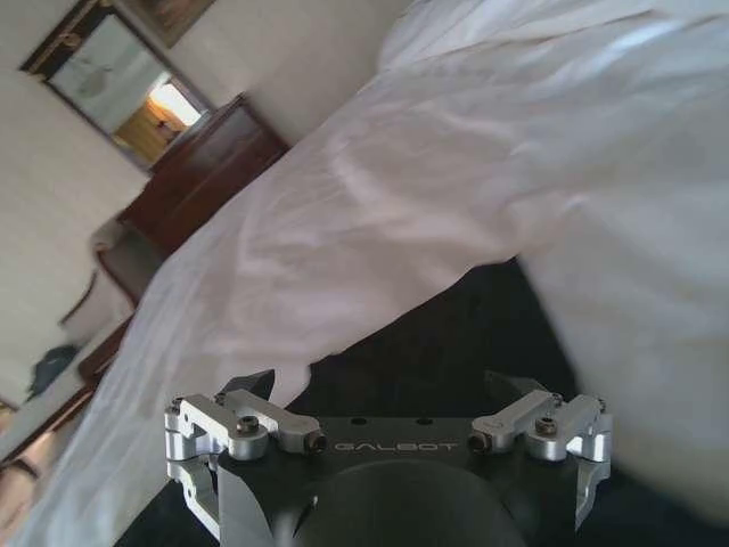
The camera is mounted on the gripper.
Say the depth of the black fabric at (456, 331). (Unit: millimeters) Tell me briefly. Maybe 333 mm.
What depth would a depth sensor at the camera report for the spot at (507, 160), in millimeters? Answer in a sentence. I'd say 444 mm.
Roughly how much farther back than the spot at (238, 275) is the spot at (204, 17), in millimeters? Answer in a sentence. It's 2095 mm deeper.
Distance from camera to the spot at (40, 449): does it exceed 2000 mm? yes
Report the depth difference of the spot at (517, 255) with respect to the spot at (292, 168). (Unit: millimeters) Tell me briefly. Something like -822 mm.
